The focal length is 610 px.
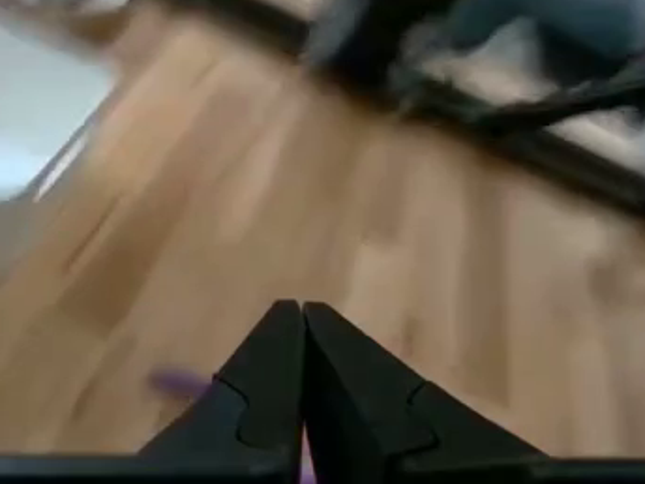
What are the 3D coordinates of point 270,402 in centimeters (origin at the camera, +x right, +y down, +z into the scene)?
(-0.6, 1.8, 6.8)

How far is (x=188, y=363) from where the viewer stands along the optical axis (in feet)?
1.177

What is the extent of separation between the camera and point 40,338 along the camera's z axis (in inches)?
12.98

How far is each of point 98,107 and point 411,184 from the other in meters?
0.304

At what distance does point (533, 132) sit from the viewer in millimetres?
674

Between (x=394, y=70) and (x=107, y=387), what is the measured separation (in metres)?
0.429

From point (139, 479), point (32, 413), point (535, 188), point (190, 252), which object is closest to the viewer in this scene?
point (139, 479)

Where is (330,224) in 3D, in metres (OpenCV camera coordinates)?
(0.005, -0.014, 0.489)

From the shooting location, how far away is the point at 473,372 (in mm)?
446

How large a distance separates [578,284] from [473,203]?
11.4cm

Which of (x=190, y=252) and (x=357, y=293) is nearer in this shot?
(x=190, y=252)

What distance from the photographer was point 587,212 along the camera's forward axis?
0.653 metres

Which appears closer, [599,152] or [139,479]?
[139,479]

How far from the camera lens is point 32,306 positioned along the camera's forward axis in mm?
340

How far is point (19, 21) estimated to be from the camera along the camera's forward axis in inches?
19.06

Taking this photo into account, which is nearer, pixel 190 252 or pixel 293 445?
pixel 293 445

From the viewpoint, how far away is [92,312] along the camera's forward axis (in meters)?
0.354

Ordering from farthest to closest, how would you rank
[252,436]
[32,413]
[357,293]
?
[357,293] > [32,413] > [252,436]

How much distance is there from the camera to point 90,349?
13.32 inches

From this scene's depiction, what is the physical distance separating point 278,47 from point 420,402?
0.608 m

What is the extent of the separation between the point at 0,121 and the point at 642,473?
0.456 m

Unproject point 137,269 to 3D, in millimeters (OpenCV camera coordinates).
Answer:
(-121, 18, 387)

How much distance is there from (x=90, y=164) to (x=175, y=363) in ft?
0.554
